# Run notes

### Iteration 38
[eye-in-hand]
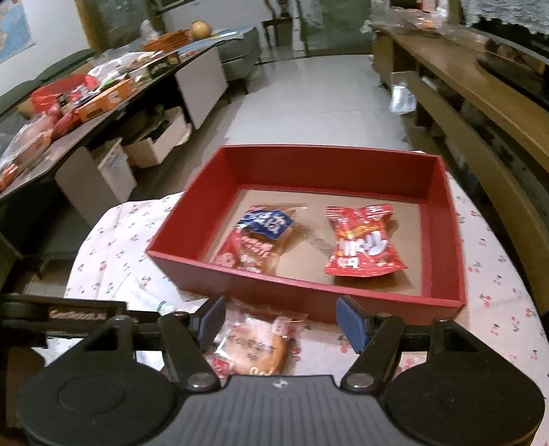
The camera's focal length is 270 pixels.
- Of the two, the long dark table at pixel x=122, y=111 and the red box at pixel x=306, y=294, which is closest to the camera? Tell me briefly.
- the red box
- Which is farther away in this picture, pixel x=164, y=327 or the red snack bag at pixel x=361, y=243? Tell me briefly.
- the red snack bag at pixel x=361, y=243

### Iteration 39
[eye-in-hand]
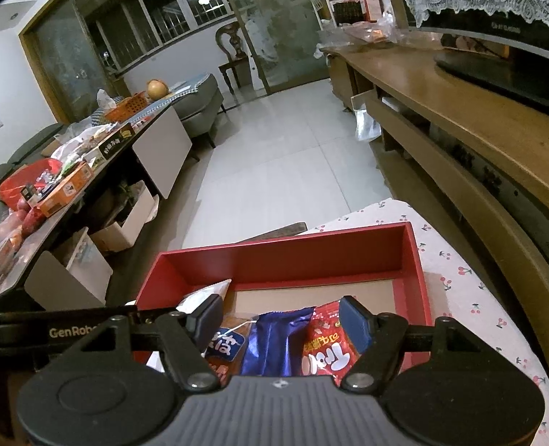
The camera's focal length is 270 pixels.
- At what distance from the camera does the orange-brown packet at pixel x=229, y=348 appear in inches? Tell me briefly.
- Close to 9.2 inches.
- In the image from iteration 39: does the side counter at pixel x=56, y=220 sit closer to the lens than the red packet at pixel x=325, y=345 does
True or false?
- false
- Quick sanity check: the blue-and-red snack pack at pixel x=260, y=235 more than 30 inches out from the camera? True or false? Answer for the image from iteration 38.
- false
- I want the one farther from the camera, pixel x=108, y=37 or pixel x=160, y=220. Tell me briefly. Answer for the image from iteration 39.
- My answer is pixel x=108, y=37.
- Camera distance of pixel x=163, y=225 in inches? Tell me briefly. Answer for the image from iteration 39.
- That's 42.7 inches.
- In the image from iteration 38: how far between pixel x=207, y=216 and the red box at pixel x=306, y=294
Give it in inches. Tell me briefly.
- Around 7.2 inches.
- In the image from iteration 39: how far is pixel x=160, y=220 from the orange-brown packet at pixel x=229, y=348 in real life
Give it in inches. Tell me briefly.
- My estimate is 39.6 inches.
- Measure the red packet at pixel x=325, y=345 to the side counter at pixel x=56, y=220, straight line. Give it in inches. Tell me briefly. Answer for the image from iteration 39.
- Just about 24.9 inches.
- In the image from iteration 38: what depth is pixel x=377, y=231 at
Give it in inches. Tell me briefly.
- It's 10.0 inches away.
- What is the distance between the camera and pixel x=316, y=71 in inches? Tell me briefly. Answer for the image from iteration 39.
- I'd say 86.5 inches.
